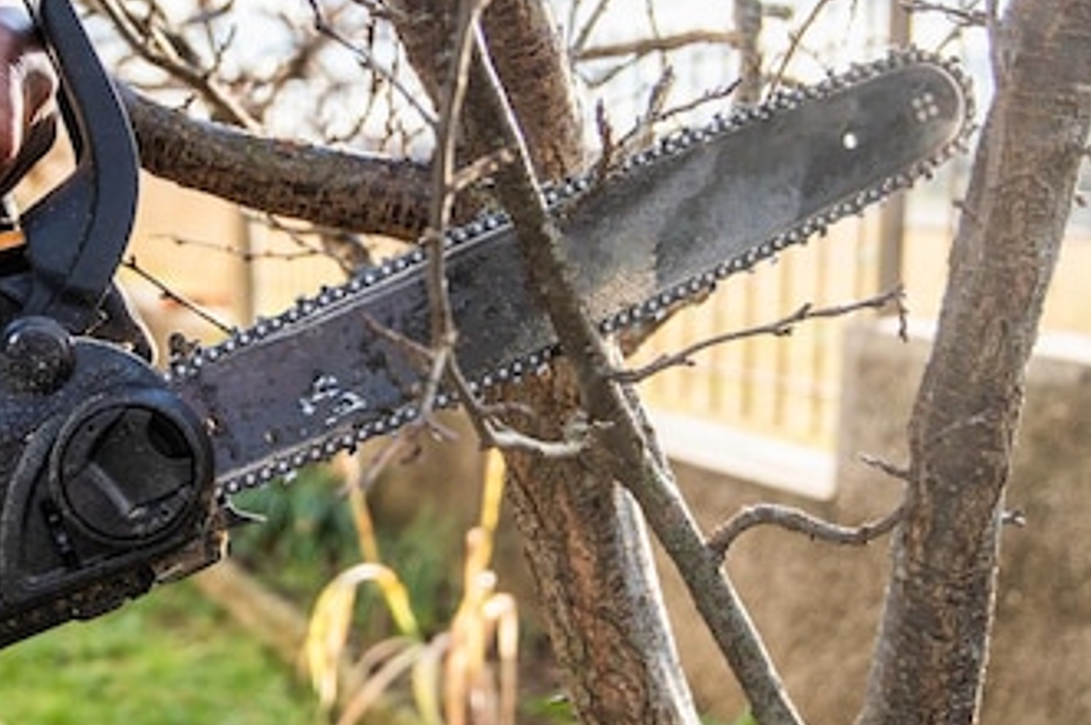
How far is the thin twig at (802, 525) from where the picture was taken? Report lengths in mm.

Roughly 1153 mm from the viewpoint.

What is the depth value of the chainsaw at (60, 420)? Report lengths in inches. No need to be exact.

It's 42 in away.

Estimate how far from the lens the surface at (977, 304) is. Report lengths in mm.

1111 mm, roughly.

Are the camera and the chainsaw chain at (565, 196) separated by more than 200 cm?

No.

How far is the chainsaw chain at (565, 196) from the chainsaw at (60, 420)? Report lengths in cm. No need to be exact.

approx 29 cm

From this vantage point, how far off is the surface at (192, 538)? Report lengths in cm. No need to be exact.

Maybe 109 cm.

